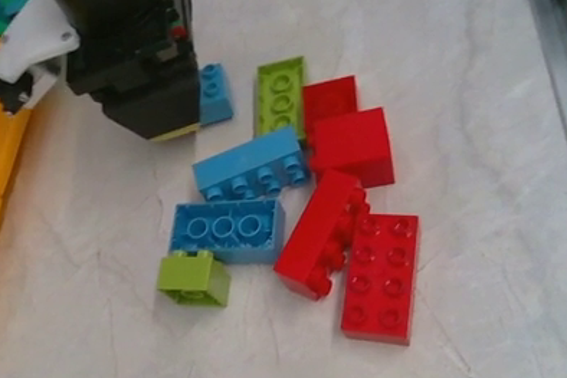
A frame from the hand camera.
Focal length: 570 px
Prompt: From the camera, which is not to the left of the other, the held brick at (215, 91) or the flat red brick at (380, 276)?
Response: the flat red brick

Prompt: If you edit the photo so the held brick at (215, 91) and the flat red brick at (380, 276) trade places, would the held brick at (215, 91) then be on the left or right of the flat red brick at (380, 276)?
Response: right

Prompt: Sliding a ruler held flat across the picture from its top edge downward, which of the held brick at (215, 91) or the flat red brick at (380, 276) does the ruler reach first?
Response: the held brick

